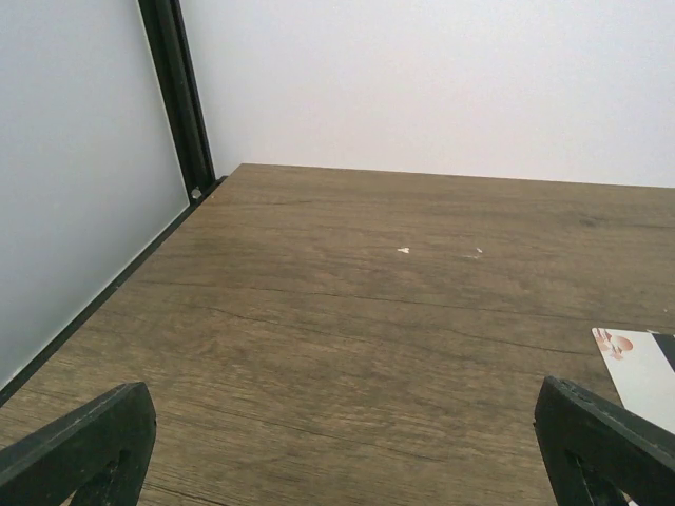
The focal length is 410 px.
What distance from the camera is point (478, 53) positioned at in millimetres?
406

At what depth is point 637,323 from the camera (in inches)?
10.78

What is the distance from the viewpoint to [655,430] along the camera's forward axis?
6.7 centimetres

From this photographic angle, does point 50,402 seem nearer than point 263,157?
Yes

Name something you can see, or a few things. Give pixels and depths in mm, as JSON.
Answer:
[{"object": "black rail", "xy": [179, 105], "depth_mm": 461}]

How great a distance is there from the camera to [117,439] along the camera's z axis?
8.1 centimetres

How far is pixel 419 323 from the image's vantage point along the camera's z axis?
0.918 ft

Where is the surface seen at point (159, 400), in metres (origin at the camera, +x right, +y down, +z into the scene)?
(-0.105, 0.082, 0.236)

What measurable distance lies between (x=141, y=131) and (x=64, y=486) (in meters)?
0.418

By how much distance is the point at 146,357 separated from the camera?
26.0 cm

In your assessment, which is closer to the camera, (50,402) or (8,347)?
(50,402)

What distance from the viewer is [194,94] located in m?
0.468

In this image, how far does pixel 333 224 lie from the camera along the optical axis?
0.393 m

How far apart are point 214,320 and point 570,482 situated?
24.4cm

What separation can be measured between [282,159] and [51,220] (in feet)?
0.859

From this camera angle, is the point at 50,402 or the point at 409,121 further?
the point at 409,121

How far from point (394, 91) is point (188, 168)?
0.849 feet

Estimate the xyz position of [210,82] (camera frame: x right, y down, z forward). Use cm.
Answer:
(-15.2, -20.1, 47.4)
